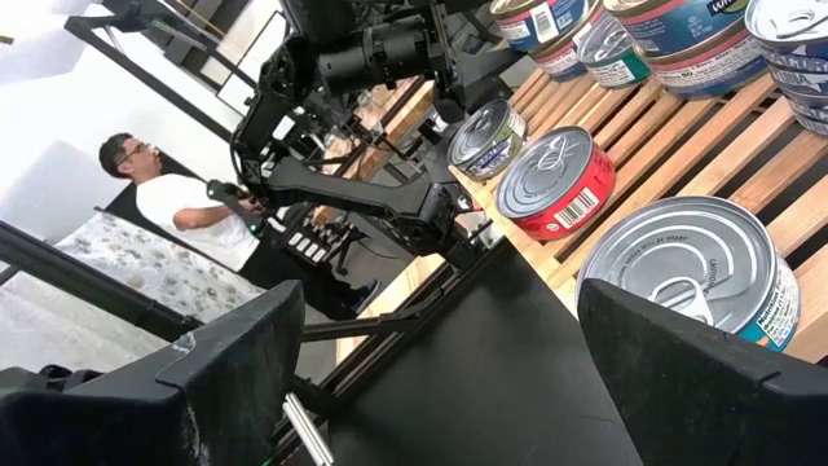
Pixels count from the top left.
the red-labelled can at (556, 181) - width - 3.0 inches.
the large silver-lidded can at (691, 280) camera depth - 7.1 inches.
